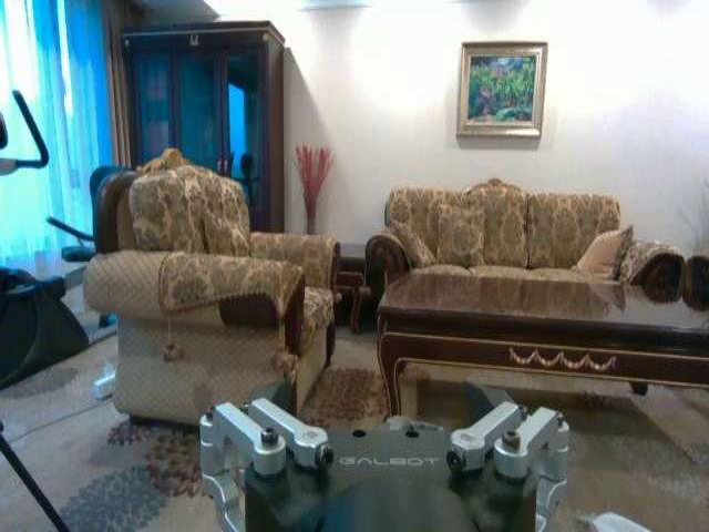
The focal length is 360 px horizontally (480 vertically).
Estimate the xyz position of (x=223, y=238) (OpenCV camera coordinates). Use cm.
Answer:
(-76.5, -11.8, 200.5)

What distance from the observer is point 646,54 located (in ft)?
10.56

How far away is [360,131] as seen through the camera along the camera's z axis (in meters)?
3.67

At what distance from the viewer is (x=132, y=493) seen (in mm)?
1401

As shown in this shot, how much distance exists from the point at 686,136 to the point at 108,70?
5470 millimetres

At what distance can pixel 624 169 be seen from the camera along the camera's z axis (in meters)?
3.33

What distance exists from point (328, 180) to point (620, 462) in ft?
9.71

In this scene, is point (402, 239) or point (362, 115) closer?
point (402, 239)

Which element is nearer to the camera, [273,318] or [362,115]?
[273,318]

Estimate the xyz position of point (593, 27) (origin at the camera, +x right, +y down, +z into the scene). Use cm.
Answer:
(214.0, -164.3, 326.4)

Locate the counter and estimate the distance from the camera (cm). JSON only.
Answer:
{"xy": [554, 321], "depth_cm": 158.8}

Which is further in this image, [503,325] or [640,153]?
[640,153]

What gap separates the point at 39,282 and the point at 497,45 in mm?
3887

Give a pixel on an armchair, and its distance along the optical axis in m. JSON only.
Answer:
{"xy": [205, 299], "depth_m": 1.496}

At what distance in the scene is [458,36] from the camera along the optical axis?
3.45 metres

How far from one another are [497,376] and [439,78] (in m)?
2.23

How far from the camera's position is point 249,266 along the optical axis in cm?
150.0

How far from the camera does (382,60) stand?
3577mm

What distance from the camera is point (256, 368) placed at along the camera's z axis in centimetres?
164.4
